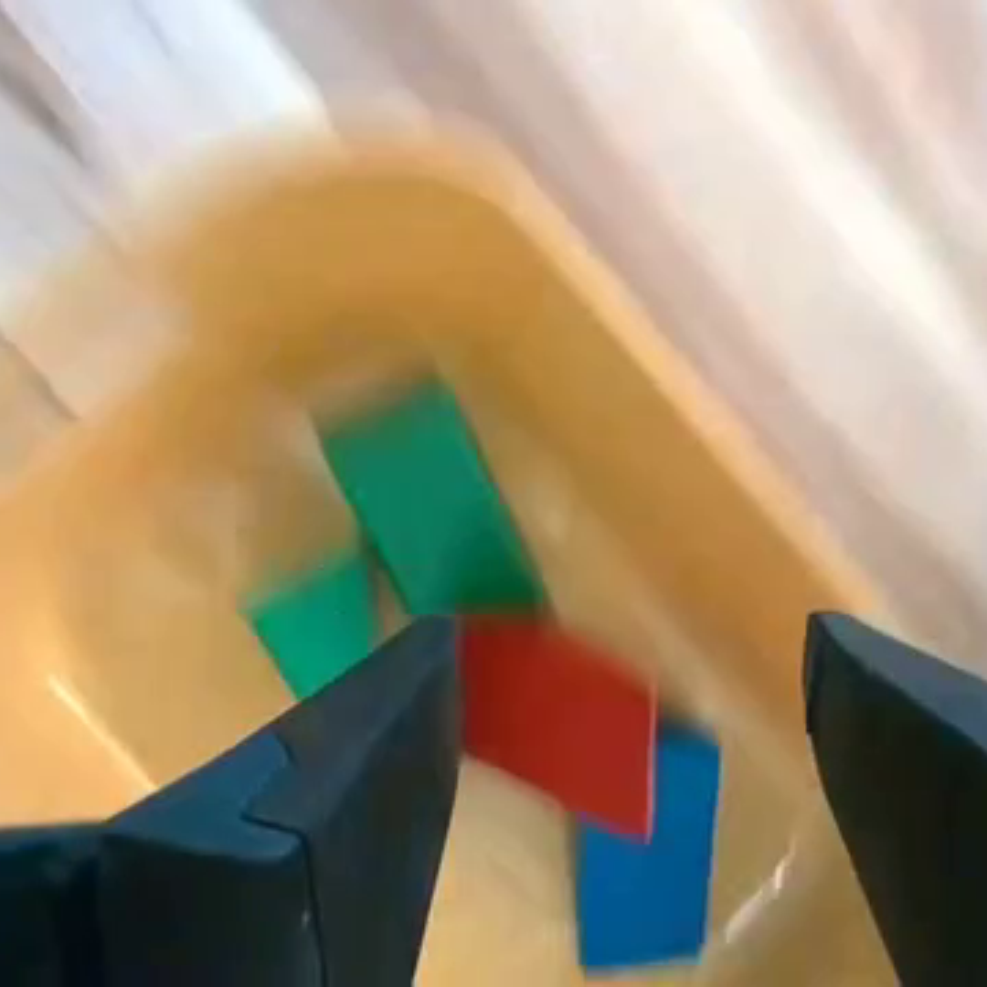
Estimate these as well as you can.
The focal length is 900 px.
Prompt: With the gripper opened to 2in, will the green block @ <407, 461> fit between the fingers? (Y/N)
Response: Y

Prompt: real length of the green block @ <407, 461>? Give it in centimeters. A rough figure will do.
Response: 5cm

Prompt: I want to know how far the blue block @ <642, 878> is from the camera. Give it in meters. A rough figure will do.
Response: 0.21m

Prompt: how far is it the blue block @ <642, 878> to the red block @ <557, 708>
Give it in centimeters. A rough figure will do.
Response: 5cm

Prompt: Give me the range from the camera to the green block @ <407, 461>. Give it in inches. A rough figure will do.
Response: 8in

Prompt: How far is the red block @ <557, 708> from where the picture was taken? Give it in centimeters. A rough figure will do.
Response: 19cm

